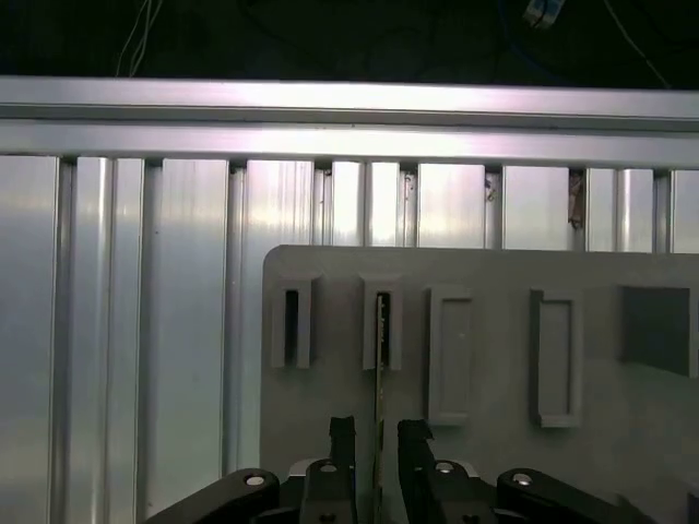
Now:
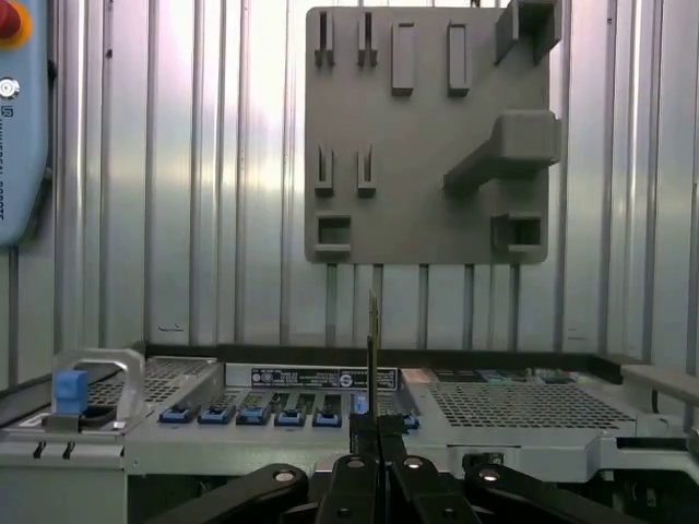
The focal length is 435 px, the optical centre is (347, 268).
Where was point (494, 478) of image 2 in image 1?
on the gripper
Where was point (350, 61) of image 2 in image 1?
[345, 357]
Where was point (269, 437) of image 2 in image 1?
out of view
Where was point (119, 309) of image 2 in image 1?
out of view
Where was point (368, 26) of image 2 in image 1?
[382, 315]
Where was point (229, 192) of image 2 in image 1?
out of view
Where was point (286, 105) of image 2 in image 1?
[226, 427]
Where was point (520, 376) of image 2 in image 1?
out of view
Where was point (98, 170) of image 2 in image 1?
out of view
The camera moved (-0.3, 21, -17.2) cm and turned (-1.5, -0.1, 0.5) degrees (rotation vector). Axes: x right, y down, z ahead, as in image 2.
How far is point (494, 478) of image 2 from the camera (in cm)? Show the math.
Match in image 1: it moves with the camera, so can't triangulate
Depth by eye ≈ 10.5 cm
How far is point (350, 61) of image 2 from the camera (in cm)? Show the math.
Match in image 1: (345, 357)
Lens distortion: small
Corrected for the turn = (345, 357) rotated by (1.5, 0.1, -0.5) degrees = (346, 345)
Shift in y = 345 - 61 = 284 px
Pixels from centre = 345 - 268 = 77 px
Depth = (focal length × move down - pixels from centre × move ahead) / shift = (435 × 21 - 77 × (-17.2)) / 284 = (9135 - (-1324.4)) / 284 = 10459.4 / 284 = 36.8 cm
